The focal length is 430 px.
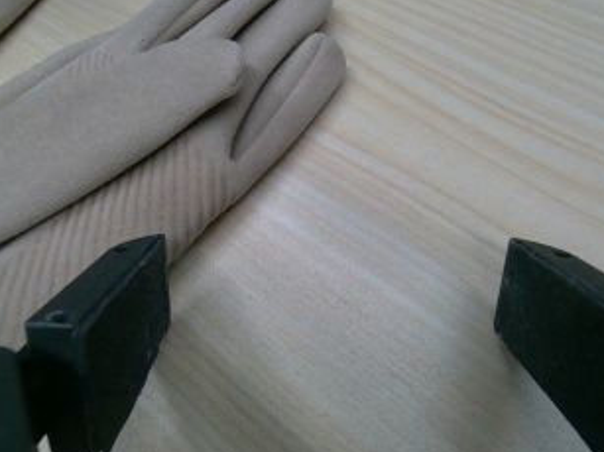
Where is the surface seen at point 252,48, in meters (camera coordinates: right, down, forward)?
(-0.016, -0.057, 0.136)

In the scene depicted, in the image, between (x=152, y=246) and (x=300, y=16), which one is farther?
(x=300, y=16)

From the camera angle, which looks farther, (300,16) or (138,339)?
(300,16)

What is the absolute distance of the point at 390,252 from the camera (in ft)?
0.377

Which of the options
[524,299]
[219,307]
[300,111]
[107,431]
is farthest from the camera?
[300,111]

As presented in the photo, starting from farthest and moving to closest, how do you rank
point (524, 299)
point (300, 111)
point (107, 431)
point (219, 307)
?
point (300, 111), point (219, 307), point (524, 299), point (107, 431)

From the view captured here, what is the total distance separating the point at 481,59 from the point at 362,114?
0.050 metres

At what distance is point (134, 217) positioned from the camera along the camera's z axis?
93 millimetres

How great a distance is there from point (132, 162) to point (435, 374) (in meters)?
0.089

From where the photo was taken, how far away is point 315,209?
0.397 ft

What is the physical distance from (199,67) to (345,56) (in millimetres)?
58

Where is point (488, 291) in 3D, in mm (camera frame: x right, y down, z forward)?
(47, 17, 110)

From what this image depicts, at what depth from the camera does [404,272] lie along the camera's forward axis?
112mm

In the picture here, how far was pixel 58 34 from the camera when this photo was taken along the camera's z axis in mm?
155

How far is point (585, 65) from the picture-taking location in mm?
149

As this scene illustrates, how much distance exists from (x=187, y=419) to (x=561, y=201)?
0.377ft

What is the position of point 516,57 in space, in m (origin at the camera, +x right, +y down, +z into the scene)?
(0.075, -0.059, 0.151)

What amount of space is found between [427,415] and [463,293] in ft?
0.103

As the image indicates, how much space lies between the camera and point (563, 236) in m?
0.118

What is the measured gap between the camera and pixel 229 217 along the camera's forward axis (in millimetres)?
119

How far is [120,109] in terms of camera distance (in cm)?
11.4

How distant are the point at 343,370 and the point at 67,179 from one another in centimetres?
7.5

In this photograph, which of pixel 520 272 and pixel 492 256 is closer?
pixel 520 272
